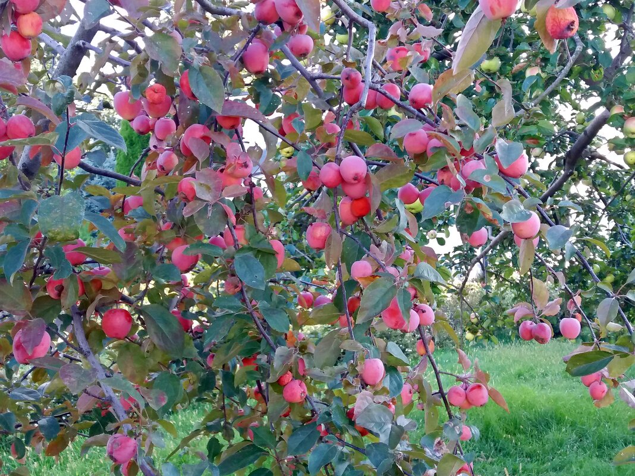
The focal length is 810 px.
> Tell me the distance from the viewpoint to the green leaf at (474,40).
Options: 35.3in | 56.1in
35.3in
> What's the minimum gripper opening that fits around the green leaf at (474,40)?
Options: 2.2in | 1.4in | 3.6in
1.4in
